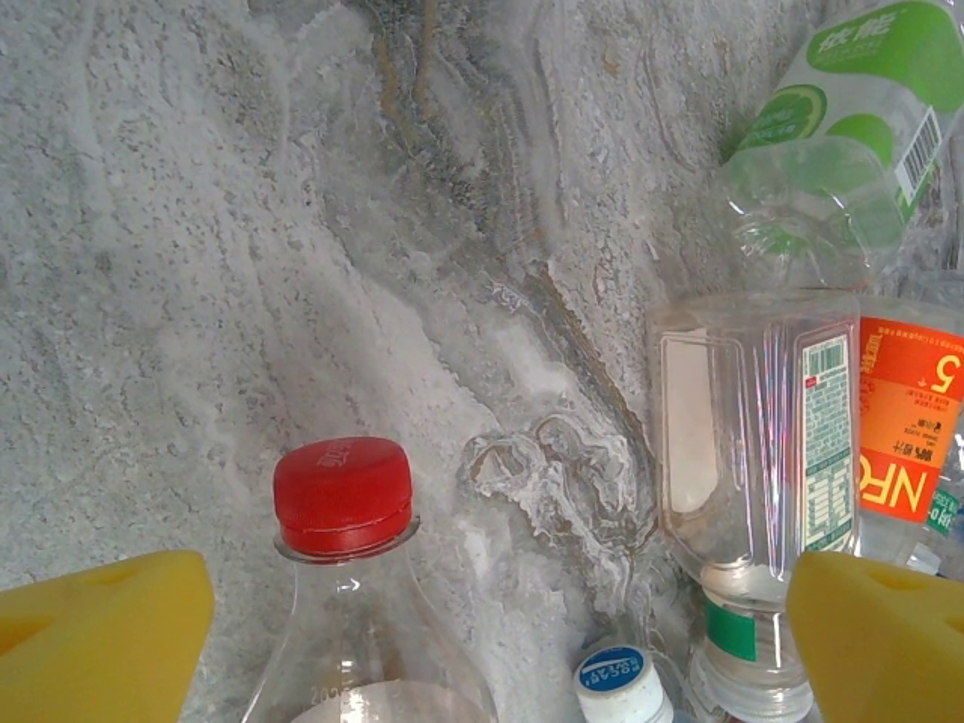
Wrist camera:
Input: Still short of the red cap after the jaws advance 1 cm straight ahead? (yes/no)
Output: Yes
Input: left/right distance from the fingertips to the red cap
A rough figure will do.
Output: Left: 3 cm
